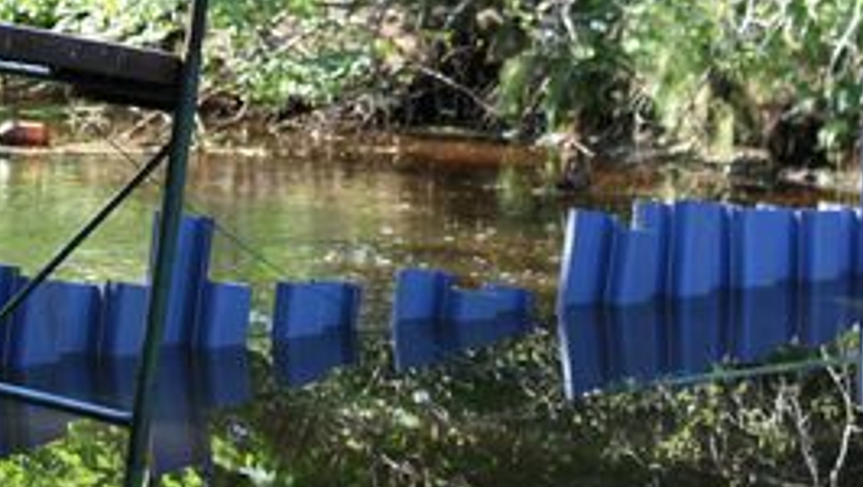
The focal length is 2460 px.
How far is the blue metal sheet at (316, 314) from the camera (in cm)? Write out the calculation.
Edges: (273, 312), (360, 307)
Real size ≈ 27.0 cm
Size in the image = √((360 − 273)² + (312 − 307)²) = 87 px
Depth = focal length × real size / size in the image = 2460 × 27.0 / 87 = 763.4 cm
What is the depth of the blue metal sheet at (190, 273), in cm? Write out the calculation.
Edges: (200, 214), (179, 348)
Real size ≈ 40.6 cm
Size in the image = √((200 − 179)² + (348 − 214)²) = 136 px
Depth = focal length × real size / size in the image = 2460 × 40.6 / 136 = 734.4 cm
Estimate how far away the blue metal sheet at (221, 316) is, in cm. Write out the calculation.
Edges: (224, 281), (224, 350)
Real size ≈ 20.9 cm
Size in the image = 350 − 281 = 69 px
Depth = focal length × real size / size in the image = 2460 × 20.9 / 69 = 745.1 cm
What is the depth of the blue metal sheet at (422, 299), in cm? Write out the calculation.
Edges: (392, 295), (448, 295)
Real size ≈ 18.0 cm
Size in the image = 448 − 392 = 56 px
Depth = focal length × real size / size in the image = 2460 × 18.0 / 56 = 790.7 cm
